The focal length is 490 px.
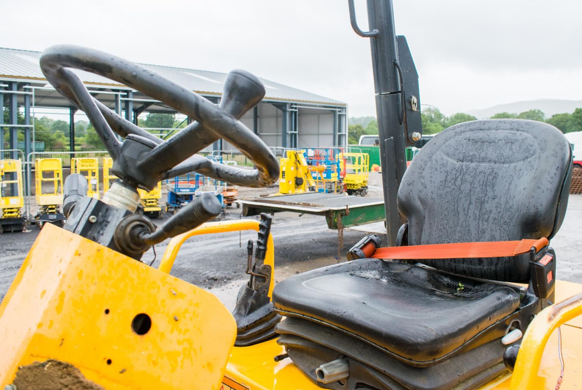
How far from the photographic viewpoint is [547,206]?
6.04 feet

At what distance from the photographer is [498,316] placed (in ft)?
5.32

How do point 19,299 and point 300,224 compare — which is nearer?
point 19,299

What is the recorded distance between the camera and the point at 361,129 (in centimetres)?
5379

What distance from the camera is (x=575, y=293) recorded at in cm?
230

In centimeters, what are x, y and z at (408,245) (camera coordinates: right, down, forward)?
(54, 23, 225)

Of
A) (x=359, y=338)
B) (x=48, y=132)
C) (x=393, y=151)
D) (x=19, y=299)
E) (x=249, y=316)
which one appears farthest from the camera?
(x=48, y=132)

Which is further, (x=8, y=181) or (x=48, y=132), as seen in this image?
(x=48, y=132)

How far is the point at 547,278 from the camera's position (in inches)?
69.0

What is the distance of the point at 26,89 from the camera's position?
14.4 metres

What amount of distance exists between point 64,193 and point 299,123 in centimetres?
3216

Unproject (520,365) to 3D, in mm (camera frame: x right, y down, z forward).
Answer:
(539, 400, 1156)

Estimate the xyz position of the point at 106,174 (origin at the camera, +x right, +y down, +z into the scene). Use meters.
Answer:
(-3.90, -0.43, 10.30)

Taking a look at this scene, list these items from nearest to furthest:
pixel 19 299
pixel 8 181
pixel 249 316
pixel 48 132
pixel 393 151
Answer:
pixel 19 299 → pixel 249 316 → pixel 393 151 → pixel 8 181 → pixel 48 132

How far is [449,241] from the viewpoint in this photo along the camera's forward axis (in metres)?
2.10

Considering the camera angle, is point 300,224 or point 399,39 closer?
point 399,39

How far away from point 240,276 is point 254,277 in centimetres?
366

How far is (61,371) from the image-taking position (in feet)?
3.02

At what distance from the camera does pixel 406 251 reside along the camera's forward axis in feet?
6.98

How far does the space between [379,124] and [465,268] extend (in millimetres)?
1320

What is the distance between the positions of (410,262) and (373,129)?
5527 centimetres

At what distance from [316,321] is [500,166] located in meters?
1.04

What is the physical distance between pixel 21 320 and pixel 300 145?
105 ft
